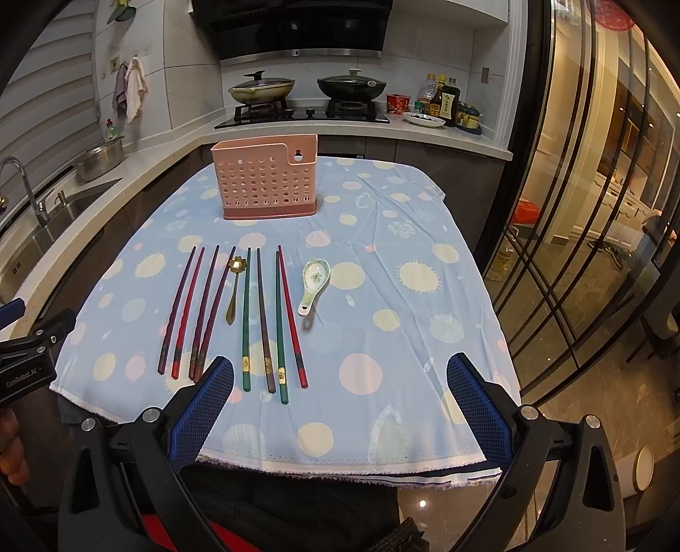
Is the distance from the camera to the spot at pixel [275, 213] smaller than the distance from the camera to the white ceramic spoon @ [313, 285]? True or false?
false

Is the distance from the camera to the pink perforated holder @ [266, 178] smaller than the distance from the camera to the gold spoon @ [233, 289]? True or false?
false

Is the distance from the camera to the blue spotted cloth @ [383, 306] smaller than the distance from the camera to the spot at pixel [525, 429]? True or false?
false

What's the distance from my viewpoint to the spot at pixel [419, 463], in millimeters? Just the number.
201

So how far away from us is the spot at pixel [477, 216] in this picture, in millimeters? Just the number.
1122

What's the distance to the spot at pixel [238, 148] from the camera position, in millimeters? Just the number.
368

